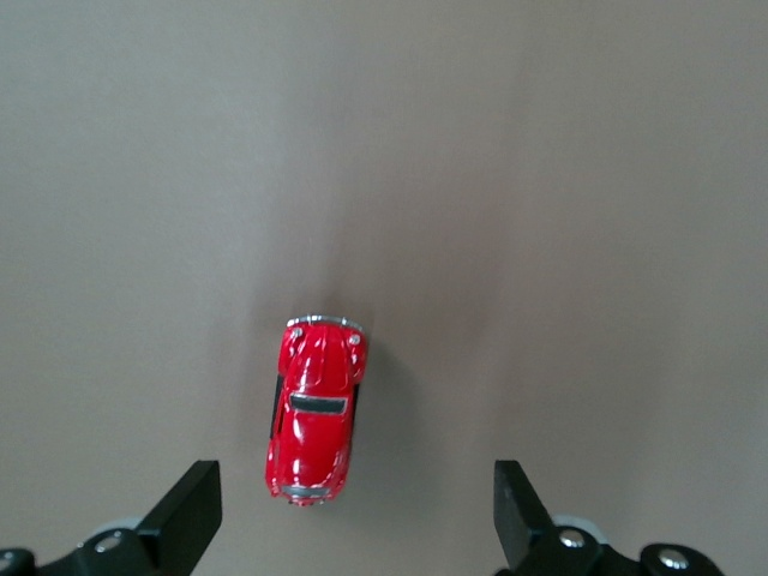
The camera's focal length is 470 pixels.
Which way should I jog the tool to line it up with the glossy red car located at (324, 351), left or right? left
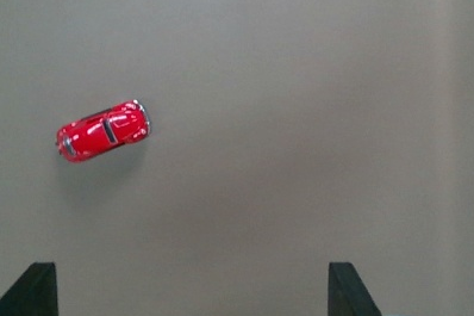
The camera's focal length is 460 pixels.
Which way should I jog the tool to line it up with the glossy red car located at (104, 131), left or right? left
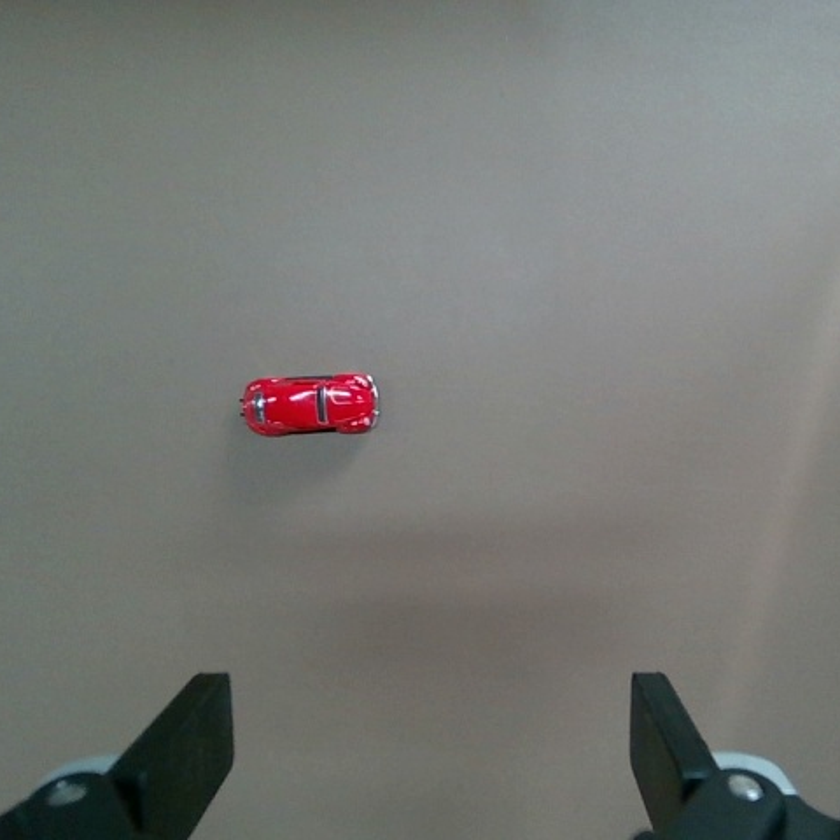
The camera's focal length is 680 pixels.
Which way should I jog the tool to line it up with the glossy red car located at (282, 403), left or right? left
